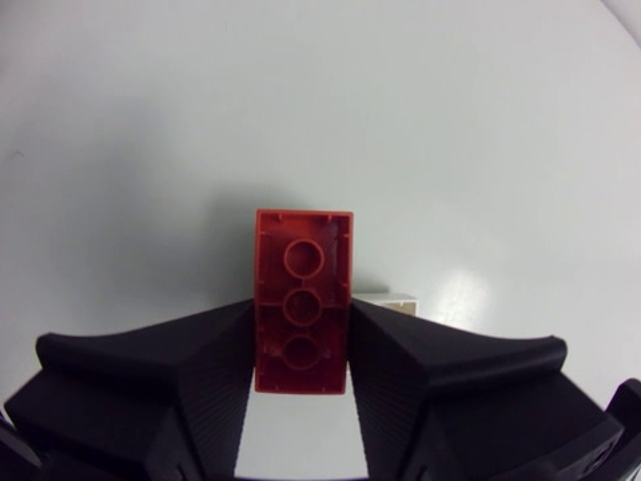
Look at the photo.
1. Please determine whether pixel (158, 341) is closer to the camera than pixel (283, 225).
yep
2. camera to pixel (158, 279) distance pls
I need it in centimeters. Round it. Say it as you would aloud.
fourteen centimetres
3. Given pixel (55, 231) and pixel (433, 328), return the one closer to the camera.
pixel (433, 328)
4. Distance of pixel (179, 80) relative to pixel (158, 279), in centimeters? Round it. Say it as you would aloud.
eleven centimetres
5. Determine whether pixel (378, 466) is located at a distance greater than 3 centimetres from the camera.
yep
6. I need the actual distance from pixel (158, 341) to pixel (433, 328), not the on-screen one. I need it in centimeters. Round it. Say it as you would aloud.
six centimetres
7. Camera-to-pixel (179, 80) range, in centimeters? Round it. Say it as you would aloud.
fourteen centimetres
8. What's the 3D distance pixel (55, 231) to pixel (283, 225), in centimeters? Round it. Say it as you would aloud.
fifteen centimetres
